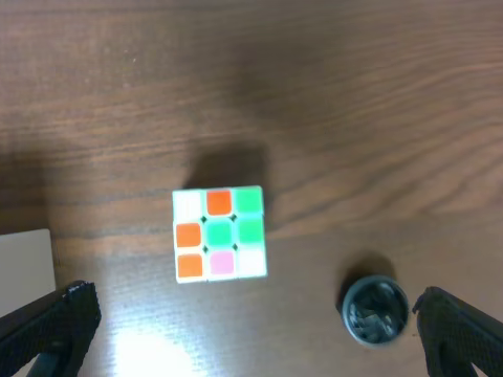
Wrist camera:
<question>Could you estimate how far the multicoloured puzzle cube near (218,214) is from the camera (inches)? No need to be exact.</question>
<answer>roughly 8 inches</answer>
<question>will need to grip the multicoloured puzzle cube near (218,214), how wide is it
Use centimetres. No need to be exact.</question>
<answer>roughly 6 centimetres</answer>
